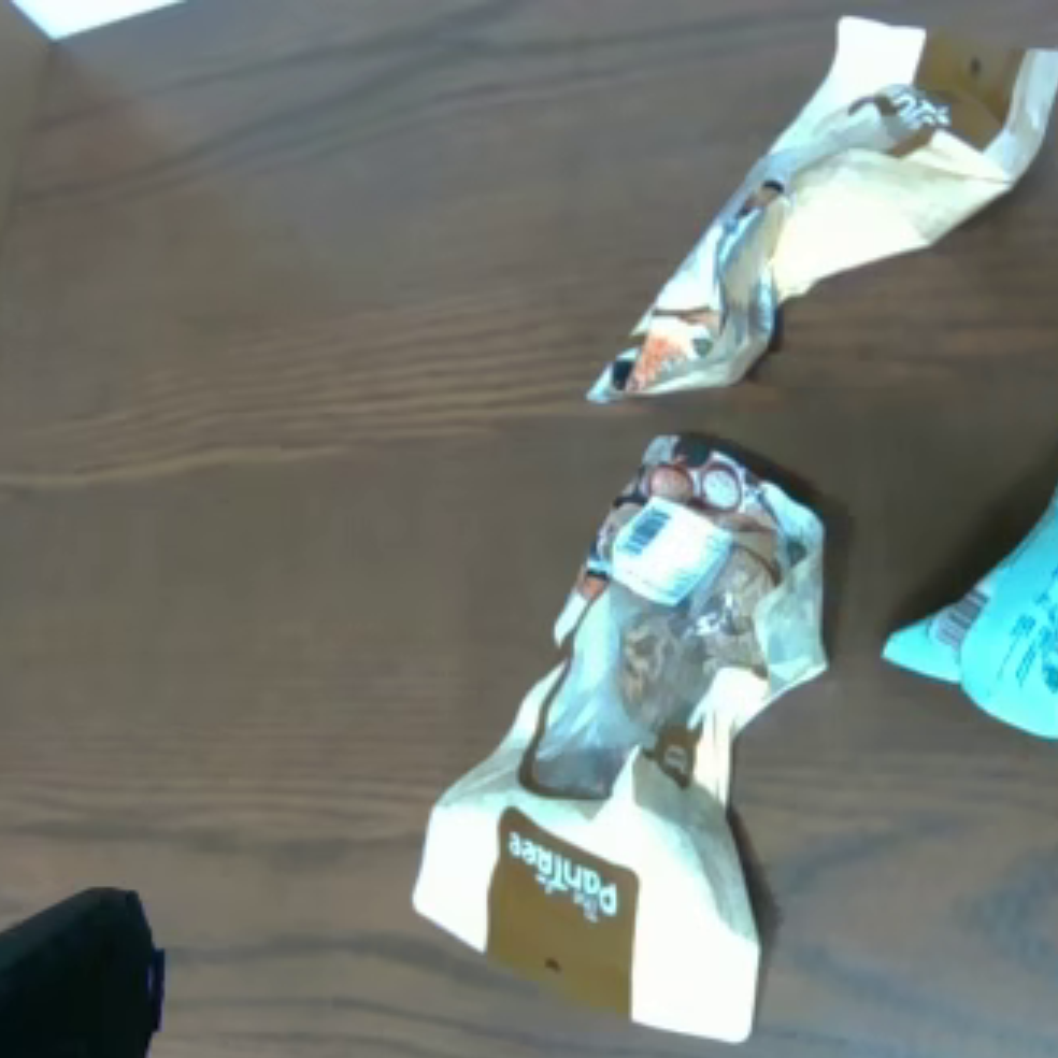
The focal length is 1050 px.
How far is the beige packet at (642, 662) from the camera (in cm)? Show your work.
Physical size: about 22.2 cm
Edges: (575, 998), (687, 438)
Size in the image = sqrt((687 - 575)^2 + (998 - 438)^2) = 571 px
Distance = focal length * physical size / size in the image = 1050 * 22.2 / 571 = 40.8 cm
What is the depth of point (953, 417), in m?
0.43
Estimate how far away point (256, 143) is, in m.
0.62
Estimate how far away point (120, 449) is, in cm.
57.8
